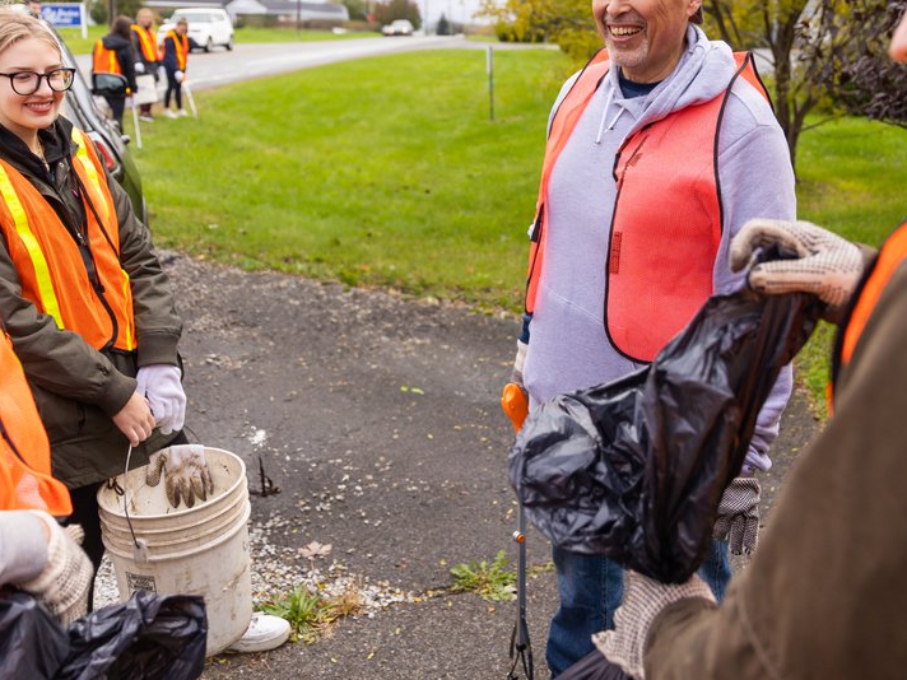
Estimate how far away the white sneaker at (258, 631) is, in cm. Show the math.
Edge pixels: (225, 650), (290, 622)
Physical size across the line of sight ~ 26.2 cm
Apparent size = sqrt((290 - 225)**2 + (650 - 622)**2) = 71 px
Focal length ~ 930 px
Distance = focal length * physical size / apparent size = 930 * 26.2 / 71 = 343.2 cm
